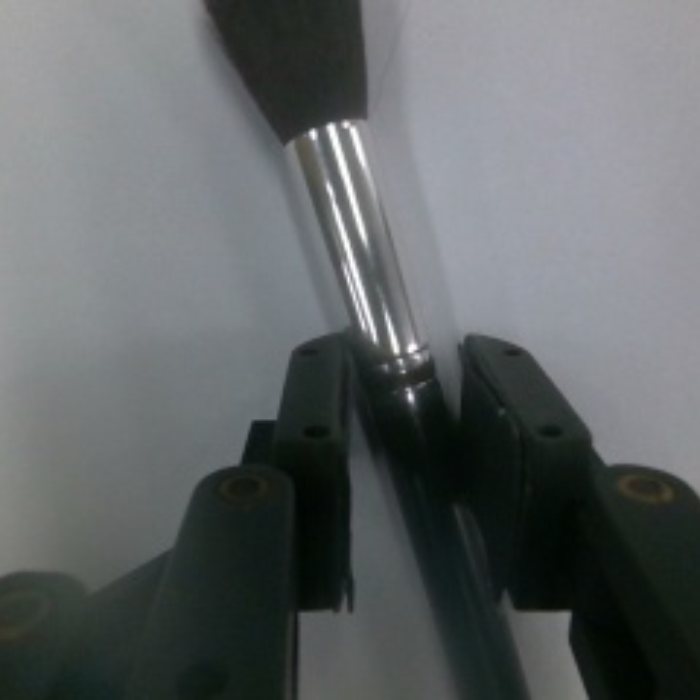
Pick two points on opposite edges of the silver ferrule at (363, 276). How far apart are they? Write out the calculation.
True size ~ 3.5 cm
Edge pixels: (322, 126), (390, 373)
Size in pixels = sqrt((390 - 322)**2 + (373 - 126)**2) = 256 px
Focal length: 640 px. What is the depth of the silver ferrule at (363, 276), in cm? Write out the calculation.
Depth = focal length * true size / size in pixels = 640 * 3.5 / 256 = 8.8 cm
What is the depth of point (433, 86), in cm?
10.5
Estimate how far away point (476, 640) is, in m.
0.09
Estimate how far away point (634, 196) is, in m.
0.10
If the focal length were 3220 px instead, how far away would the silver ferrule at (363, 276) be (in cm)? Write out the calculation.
Depth = focal length * true size / size in pixels = 3220 * 3.5 / 256 = 44.0 cm
